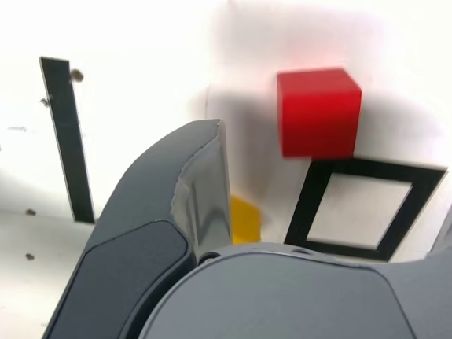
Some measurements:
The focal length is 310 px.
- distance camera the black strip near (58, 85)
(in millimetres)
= 207
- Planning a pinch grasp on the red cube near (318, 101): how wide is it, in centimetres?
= 4.1
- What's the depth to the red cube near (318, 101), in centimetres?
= 15.7
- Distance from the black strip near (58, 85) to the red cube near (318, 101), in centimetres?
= 16.9
